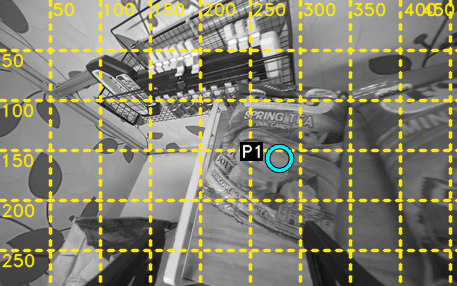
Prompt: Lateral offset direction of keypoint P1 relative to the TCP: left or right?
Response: Right, as far as I can tell.

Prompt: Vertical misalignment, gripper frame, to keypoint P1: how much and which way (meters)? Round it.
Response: It's 0.01 meters up.

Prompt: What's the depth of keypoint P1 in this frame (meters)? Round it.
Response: About 0.14 meters.

